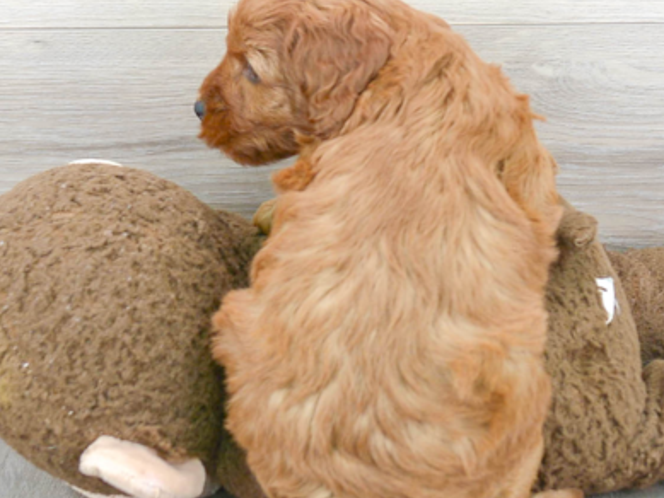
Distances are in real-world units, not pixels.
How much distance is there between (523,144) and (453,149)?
7cm

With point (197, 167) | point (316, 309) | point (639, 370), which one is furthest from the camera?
point (197, 167)

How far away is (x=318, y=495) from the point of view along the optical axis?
2.55 feet

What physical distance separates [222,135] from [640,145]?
44 centimetres

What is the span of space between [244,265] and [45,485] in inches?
10.7

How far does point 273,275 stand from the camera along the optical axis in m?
0.78

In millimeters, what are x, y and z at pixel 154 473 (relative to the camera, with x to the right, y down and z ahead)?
(-129, 163, 826)

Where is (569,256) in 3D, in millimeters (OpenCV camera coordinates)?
(193, 6, 894)

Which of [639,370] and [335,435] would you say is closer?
[335,435]

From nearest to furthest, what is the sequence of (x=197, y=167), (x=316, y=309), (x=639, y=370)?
1. (x=316, y=309)
2. (x=639, y=370)
3. (x=197, y=167)

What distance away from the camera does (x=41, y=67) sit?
1.07 metres

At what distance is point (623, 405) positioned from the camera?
2.88 feet

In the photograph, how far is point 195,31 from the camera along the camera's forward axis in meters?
1.04

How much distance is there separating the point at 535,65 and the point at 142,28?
1.21 ft

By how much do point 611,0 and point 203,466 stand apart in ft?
1.81

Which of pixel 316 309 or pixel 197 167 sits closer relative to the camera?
pixel 316 309

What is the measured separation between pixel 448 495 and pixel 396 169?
0.23 meters

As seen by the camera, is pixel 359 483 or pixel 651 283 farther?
pixel 651 283

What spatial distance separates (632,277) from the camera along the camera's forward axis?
103cm

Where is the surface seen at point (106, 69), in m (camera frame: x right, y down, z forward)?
(-0.21, -0.17, 1.06)

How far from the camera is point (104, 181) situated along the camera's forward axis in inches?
34.7

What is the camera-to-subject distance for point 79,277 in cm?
82

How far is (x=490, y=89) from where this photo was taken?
2.62 ft
